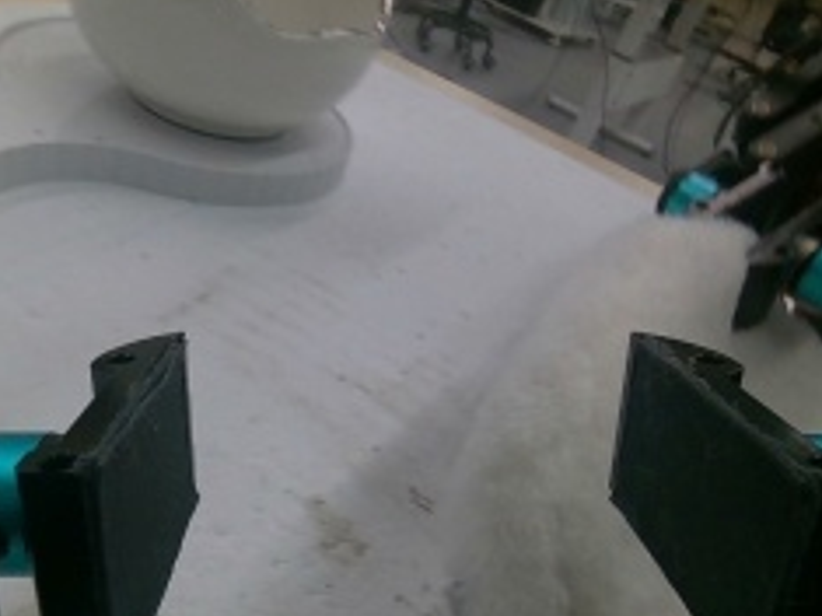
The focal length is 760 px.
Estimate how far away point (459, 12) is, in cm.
372.0
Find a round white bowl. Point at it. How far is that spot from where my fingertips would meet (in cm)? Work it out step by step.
Where the fingertips would meet: at (404, 432), depth ~ 11.4 cm
Round white bowl: at (239, 40), depth ~ 27.8 cm
Forward = object depth - fingertip depth = 27.8 - 11.4 = 16.4 cm
Right of the fingertips ~ -4.6 cm
Down from the fingertips ~ -13.3 cm
Distance = sqrt(forward**2 + right**2 + down**2) = sqrt(16.4**2 + (-4.6)**2 + (-13.3)**2) = 21.6 cm
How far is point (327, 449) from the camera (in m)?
0.22
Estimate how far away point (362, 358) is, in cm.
25.8
